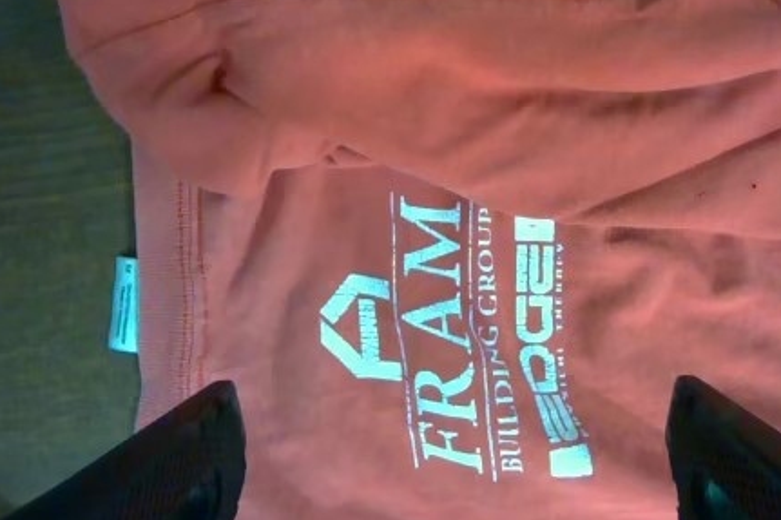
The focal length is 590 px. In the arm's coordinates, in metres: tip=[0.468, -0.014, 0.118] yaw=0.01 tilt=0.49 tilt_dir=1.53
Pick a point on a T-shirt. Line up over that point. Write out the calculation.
T-shirt: pixel (540, 180)
Where the gripper would land: (447, 307)
Gap right in the picture ≈ 0.032 m
Gap up in the picture ≈ 0.046 m
Picture right, in the arm's axes = (cos(yaw), sin(yaw)) = (cos(0.01), sin(0.01)) = (1.000, 0.010)
Picture up, in the arm's axes = (-sin(yaw), cos(yaw)) = (-0.010, 1.000)
Move = gap right * picture right + gap up * picture up = 0.032 * (1.000, 0.010) + 0.046 * (-0.010, 1.000) = (0.032, 0.046) m
Target = tip + move = (0.468, -0.014) + (0.032, 0.046) = (0.500, 0.032) m
Length of the move = sqrt(0.032^2 + 0.046^2) = 0.056 m
Lined up to begin with (within 0.02 m)? 0.056 >= 0.02, so no
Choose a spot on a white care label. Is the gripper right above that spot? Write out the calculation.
White care label: pixel (125, 292)
Where the gripper would land: (447, 307)
Gap right in the picture ≈ -0.117 m
Gap up in the picture ≈ 0.003 m
Picture right, in the arm's axes = (cos(yaw), sin(yaw)) = (cos(0.01), sin(0.01)) = (1.000, 0.010)
Picture up, in the arm's axes = (-sin(yaw), cos(yaw)) = (-0.010, 1.000)
Move = gap right * picture right + gap up * picture up = -0.117 * (1.000, 0.010) + 0.003 * (-0.010, 1.000) = (-0.117, 0.002) m
Target = tip + move = (0.468, -0.014) + (-0.117, 0.002) = (0.351, -0.012) m
Length of the move = sqrt((-0.117)^2 + 0.002^2) = 0.117 m
Lined up (within 0.02 m)? 0.117 >= 0.02, so no
